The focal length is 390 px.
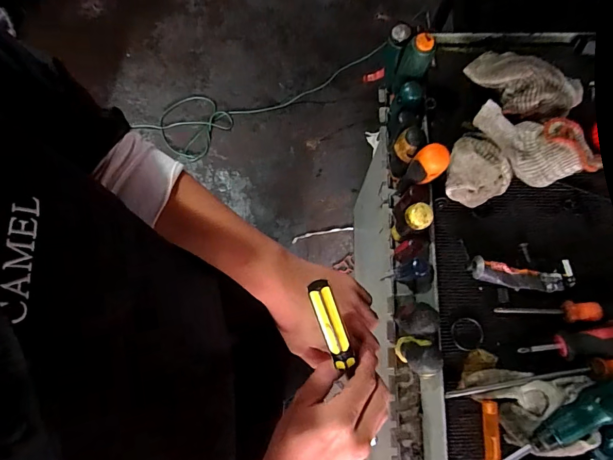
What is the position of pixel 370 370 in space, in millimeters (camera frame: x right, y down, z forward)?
(57, 124, 345)

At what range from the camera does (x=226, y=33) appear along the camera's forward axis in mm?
1589

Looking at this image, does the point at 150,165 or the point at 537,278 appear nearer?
the point at 150,165

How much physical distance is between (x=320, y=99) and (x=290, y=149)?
235 millimetres

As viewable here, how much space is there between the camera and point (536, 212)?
1.429 feet

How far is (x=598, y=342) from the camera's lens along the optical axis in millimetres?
380

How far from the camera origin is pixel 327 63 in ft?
5.059

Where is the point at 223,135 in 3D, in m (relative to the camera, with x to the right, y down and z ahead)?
(-0.323, -0.365, 1.510)

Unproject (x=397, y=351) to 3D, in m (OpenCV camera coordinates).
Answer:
(0.106, 0.141, 0.452)

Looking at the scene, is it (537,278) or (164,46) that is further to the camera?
(164,46)

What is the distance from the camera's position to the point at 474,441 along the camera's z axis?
38.6 cm

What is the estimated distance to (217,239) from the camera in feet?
1.207

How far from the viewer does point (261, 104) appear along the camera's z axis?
154.7 cm

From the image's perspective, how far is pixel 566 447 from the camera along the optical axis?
1.184 feet

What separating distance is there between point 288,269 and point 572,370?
30.2 cm

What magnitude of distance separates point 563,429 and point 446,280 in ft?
0.538

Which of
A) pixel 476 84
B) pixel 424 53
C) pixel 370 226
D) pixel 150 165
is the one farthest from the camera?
pixel 370 226

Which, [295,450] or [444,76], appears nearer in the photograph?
[295,450]

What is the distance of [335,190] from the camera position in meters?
1.466

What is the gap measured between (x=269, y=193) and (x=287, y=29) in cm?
68.6

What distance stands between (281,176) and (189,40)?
2.268 ft

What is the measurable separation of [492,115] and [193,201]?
1.044ft

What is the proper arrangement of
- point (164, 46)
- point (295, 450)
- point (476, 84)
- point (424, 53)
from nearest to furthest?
point (295, 450), point (424, 53), point (476, 84), point (164, 46)
